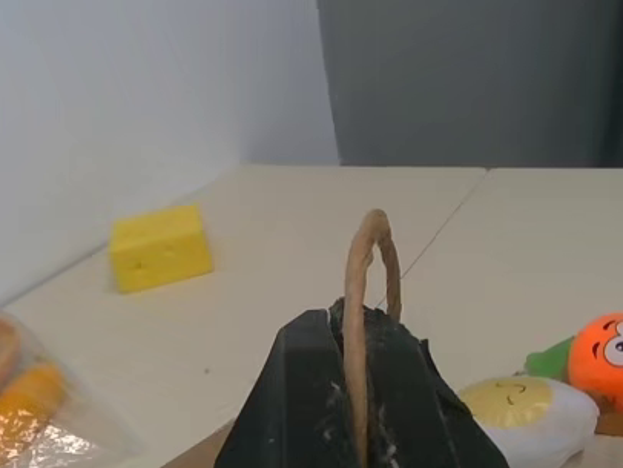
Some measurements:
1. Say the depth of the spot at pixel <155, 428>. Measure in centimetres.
39.9 cm
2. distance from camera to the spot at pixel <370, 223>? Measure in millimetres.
102 mm
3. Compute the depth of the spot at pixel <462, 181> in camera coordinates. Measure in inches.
28.5 in
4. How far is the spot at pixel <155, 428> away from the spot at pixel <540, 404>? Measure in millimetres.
246 mm
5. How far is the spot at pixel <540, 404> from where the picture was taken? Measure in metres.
0.300 m
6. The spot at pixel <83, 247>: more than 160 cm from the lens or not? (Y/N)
N
